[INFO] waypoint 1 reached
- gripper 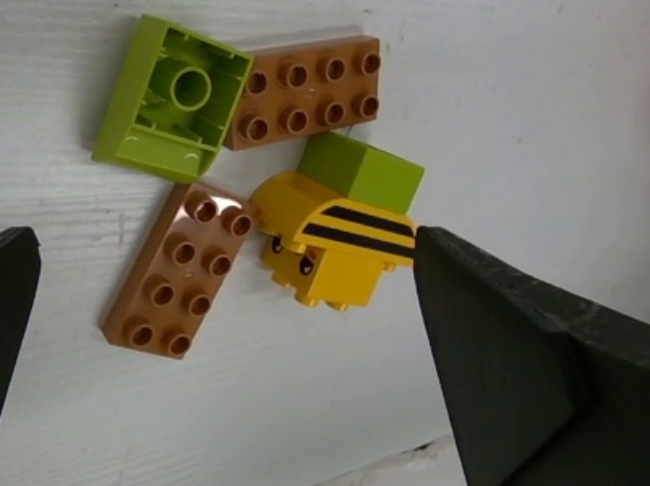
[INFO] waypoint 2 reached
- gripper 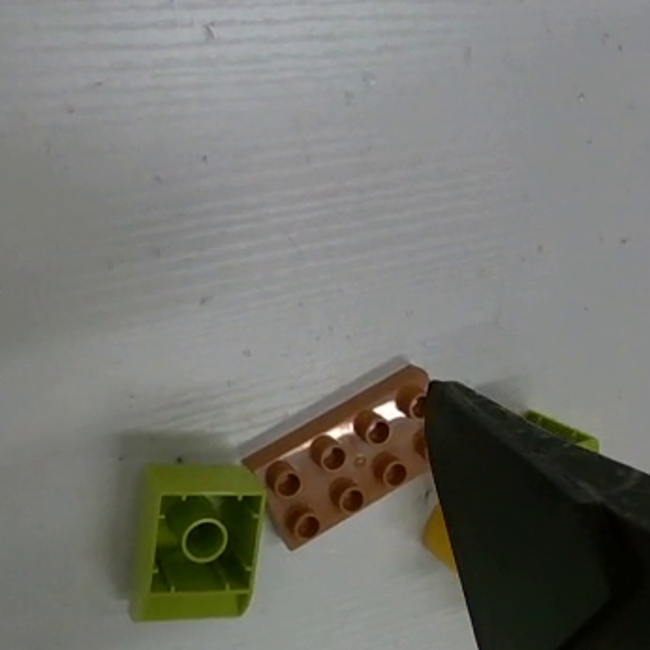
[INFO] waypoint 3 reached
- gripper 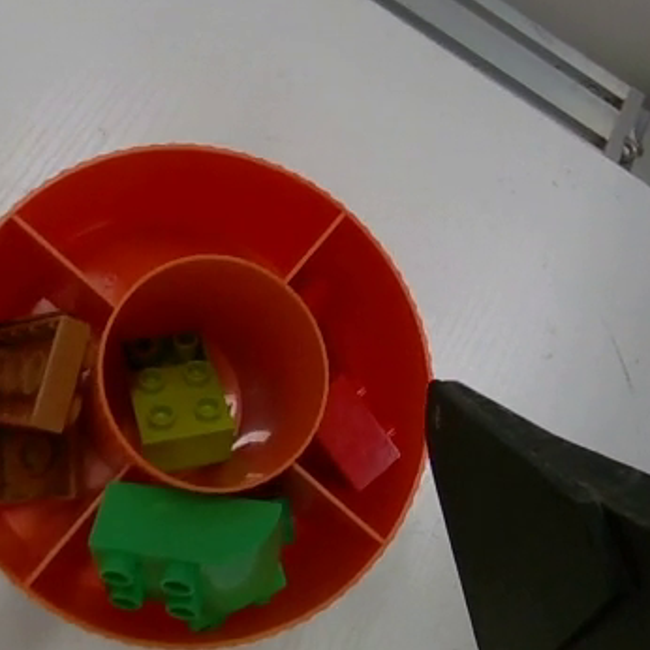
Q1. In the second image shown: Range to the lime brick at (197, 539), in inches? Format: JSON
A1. {"result_in": 8.2}

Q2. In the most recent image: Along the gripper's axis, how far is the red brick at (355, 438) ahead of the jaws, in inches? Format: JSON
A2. {"result_in": 1.2}

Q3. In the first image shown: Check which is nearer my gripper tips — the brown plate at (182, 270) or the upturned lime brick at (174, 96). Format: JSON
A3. {"result": "upturned lime brick"}

